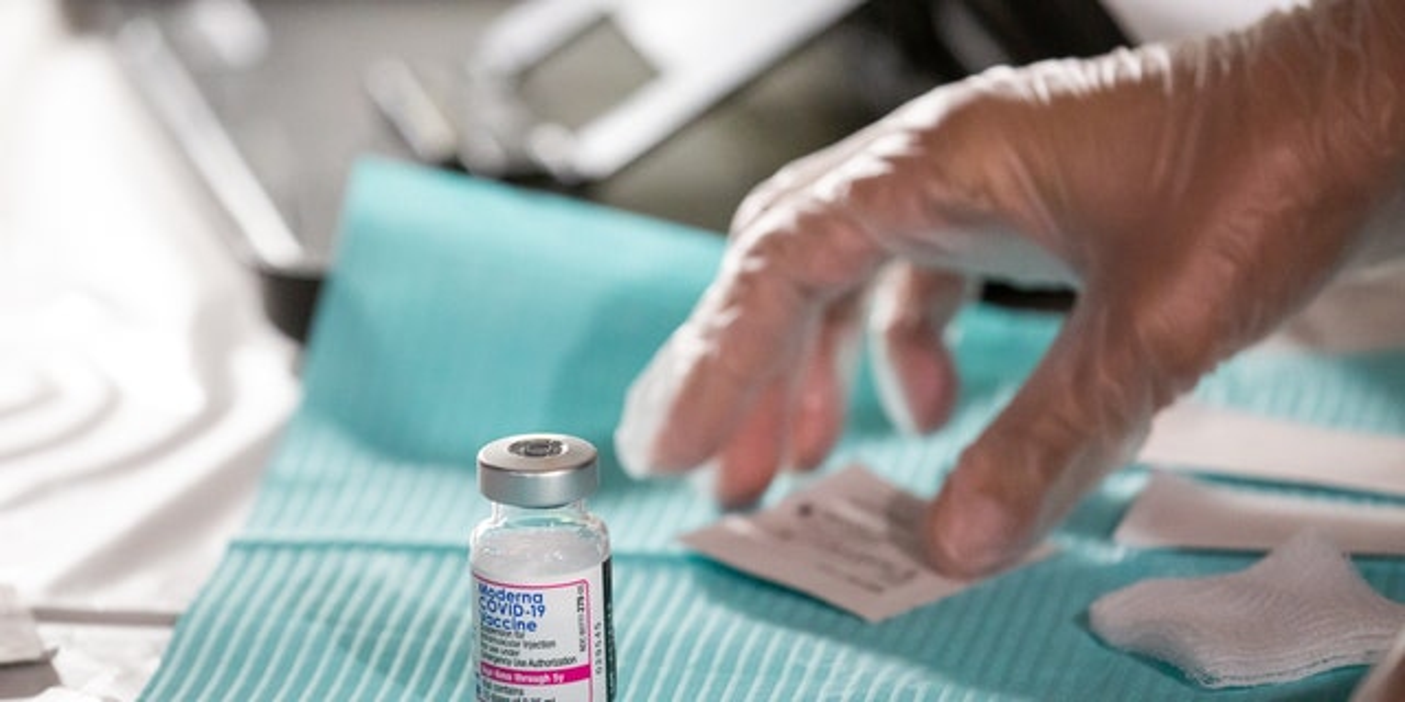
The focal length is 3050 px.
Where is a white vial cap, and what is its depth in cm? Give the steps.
Pixel: (538, 470)
Edges: (479, 470), (598, 468)
Apparent span = √((598 − 479)² + (470 − 468)²) = 119 px
Physical span ≈ 1.9 cm
Distance = focal length × physical span ÷ apparent span = 3050 × 1.9 ÷ 119 = 48.7 cm
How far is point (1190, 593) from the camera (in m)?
0.546
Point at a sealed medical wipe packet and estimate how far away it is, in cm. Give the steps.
Pixel: (835, 545)
Edges: (686, 536), (1046, 553)
Apparent span = √((1046 − 686)² + (553 − 536)²) = 360 px
Physical span ≈ 7.0 cm
Distance = focal length × physical span ÷ apparent span = 3050 × 7.0 ÷ 360 = 59.3 cm
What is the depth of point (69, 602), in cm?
55.8
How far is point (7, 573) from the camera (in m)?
0.568
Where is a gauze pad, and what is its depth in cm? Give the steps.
Pixel: (1256, 617)
Edges: (1094, 628), (1403, 608)
Apparent span = √((1403 − 1094)² + (628 − 608)²) = 310 px
Physical span ≈ 5.4 cm
Distance = focal length × physical span ÷ apparent span = 3050 × 5.4 ÷ 310 = 53.1 cm
